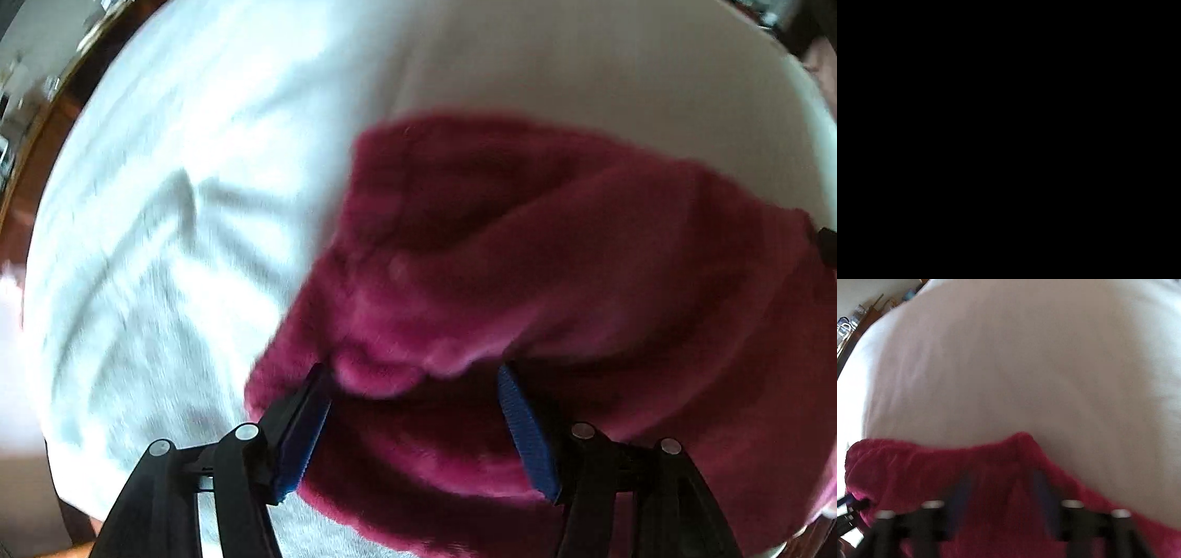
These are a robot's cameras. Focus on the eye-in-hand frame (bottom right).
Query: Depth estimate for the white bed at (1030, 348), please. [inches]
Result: 7.9 inches
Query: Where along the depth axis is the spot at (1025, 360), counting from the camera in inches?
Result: 7.8 inches
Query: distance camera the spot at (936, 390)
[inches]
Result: 8.8 inches
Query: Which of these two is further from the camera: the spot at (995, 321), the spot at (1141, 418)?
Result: the spot at (995, 321)
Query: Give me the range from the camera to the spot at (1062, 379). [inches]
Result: 7.2 inches
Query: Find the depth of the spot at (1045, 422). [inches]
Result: 7.1 inches
